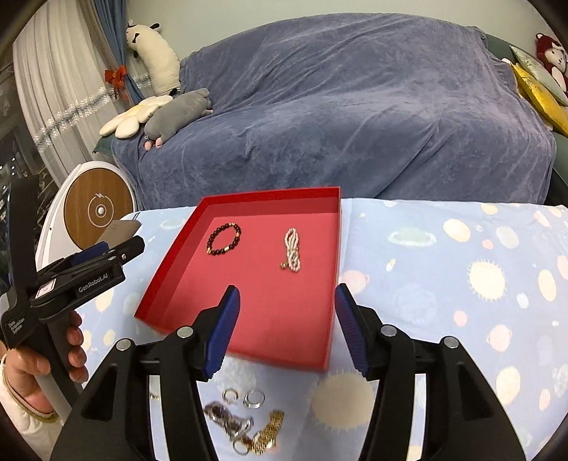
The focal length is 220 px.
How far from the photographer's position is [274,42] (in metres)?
0.899

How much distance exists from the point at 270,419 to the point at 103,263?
0.204m

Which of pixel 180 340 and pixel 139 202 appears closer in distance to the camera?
pixel 180 340

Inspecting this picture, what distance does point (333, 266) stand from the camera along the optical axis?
0.275 m

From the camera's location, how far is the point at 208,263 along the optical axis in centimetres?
32.9

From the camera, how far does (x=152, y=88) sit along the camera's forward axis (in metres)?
1.318

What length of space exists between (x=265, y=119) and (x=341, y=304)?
0.835 meters

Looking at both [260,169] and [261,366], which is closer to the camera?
[261,366]

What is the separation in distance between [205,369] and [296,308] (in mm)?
194

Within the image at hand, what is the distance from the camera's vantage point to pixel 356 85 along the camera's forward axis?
2.659ft

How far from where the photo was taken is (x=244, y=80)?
3.399 feet

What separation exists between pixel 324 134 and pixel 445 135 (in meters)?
0.426

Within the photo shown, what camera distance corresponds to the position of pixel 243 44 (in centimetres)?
98.6

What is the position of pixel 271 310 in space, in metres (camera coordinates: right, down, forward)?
(-0.014, 0.095, 0.252)

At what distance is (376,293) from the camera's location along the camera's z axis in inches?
9.11

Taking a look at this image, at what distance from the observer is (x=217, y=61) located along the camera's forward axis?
1.074 m

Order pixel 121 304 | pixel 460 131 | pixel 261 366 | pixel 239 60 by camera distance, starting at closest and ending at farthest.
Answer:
pixel 261 366
pixel 121 304
pixel 460 131
pixel 239 60

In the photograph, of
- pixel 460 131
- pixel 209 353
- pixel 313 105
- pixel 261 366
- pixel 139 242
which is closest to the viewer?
pixel 209 353

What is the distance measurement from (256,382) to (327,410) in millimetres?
79

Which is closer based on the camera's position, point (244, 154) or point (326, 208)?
point (326, 208)

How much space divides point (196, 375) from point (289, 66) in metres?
1.194

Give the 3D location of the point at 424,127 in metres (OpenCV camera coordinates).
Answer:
(0.463, -0.339, 0.568)

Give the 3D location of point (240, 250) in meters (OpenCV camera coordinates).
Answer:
(-0.067, 0.030, 0.334)
